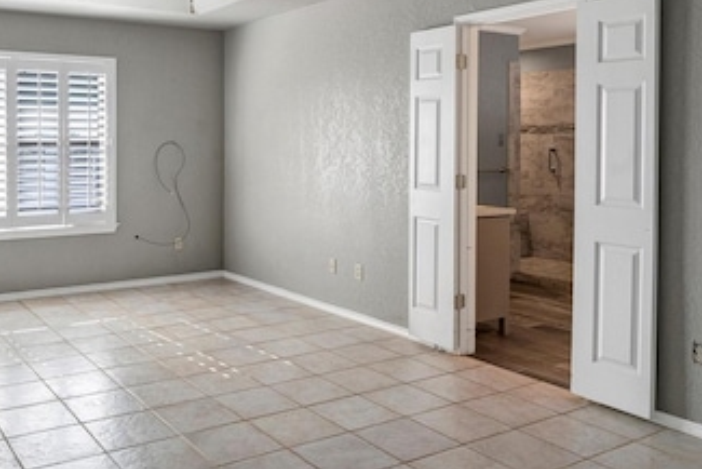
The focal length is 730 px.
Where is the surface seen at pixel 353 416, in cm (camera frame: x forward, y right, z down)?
(375, -1, 88)

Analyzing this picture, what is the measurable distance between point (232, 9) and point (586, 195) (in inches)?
130

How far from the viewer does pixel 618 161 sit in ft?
12.6

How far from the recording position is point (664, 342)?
3860 mm

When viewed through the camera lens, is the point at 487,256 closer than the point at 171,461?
No

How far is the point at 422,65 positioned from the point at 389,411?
7.34 ft

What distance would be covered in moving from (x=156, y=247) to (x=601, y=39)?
4326mm

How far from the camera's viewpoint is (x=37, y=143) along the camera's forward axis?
5.79 metres

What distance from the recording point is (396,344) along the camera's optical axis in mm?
5050

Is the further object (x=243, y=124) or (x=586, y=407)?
(x=243, y=124)

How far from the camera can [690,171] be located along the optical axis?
12.1ft

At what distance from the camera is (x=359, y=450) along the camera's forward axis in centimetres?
335

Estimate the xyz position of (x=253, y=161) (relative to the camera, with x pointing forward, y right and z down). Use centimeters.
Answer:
(662, -90, -68)

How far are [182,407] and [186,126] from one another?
3.64 metres

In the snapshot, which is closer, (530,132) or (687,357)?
(687,357)

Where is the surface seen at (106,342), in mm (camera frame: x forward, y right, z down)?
(4738, -1626, 722)

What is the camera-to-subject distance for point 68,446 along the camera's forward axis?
125 inches

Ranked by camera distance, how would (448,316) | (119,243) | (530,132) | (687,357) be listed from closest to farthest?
(687,357)
(448,316)
(119,243)
(530,132)

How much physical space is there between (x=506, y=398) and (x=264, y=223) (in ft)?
9.89

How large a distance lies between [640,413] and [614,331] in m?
0.39

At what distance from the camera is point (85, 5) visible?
5.40 m

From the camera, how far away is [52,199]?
235 inches

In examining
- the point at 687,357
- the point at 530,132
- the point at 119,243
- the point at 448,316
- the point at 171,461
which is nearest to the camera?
the point at 171,461
